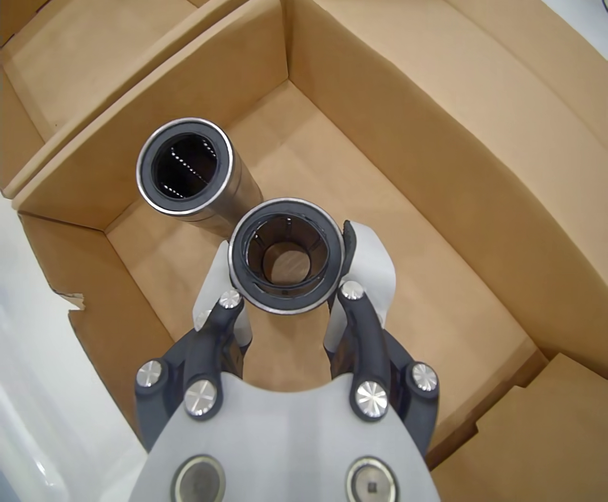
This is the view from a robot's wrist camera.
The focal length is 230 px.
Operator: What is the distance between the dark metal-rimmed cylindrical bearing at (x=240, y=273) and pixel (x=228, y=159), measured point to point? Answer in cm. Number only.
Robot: 5.5
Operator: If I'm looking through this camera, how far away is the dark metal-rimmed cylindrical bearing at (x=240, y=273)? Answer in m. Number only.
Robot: 0.102
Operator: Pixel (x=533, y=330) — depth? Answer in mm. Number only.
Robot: 144
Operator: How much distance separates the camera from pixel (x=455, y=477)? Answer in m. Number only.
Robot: 0.122
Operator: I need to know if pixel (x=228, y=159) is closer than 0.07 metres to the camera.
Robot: Nope.
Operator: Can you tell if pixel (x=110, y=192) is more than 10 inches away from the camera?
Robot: Nope.
